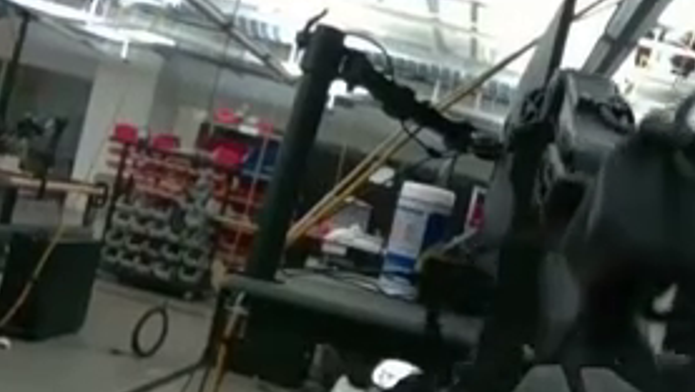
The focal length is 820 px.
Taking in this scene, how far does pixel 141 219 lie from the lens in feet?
17.164

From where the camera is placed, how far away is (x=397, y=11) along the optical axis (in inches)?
205.21

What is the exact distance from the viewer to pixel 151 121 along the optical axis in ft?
17.785

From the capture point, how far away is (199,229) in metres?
5.211

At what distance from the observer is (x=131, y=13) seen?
217.17 inches

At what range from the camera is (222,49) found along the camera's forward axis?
18.101 feet

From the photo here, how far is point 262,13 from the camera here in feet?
17.841

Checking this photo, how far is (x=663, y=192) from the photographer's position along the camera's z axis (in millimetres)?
309

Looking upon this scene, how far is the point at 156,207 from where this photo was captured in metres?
5.258
